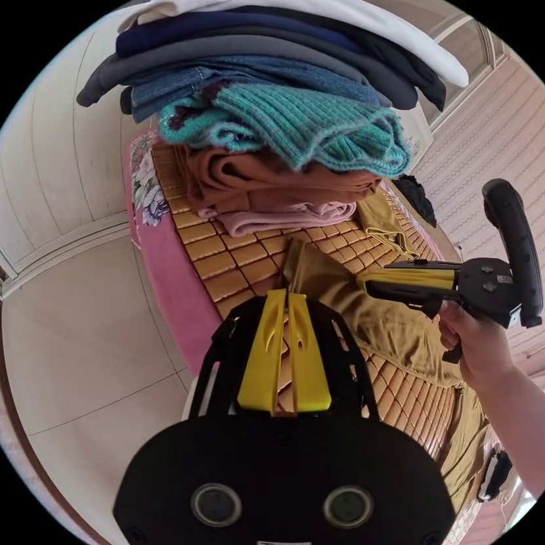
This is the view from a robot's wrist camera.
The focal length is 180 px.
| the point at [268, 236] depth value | 28 cm |
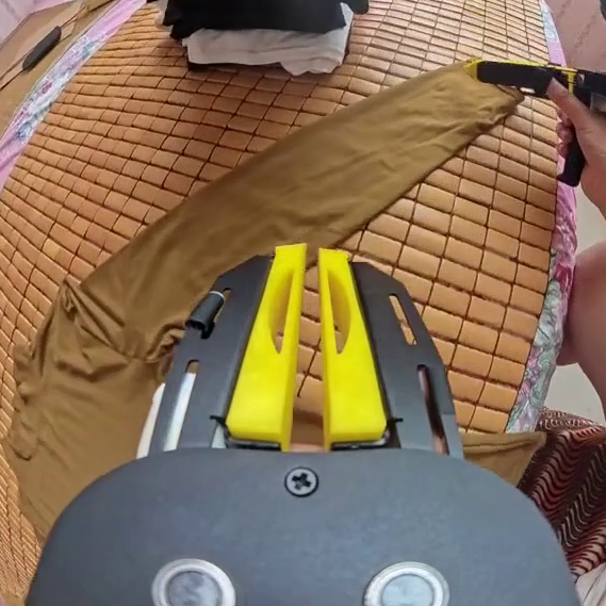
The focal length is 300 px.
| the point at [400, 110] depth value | 26 cm |
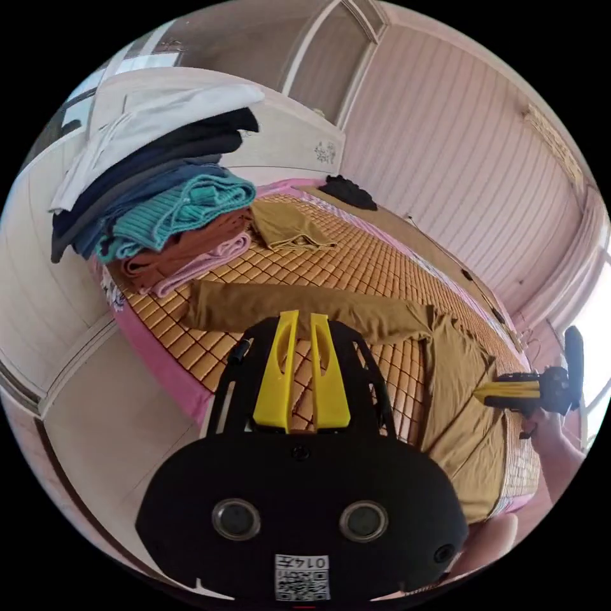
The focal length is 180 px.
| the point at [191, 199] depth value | 25 cm |
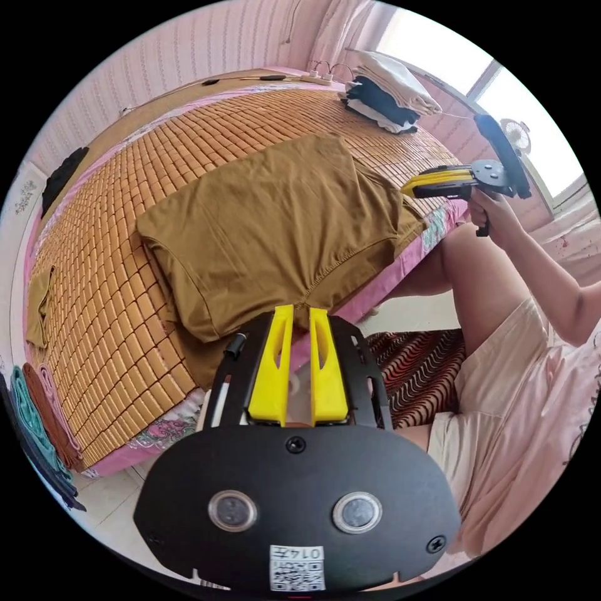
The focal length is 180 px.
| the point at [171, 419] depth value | 17 cm |
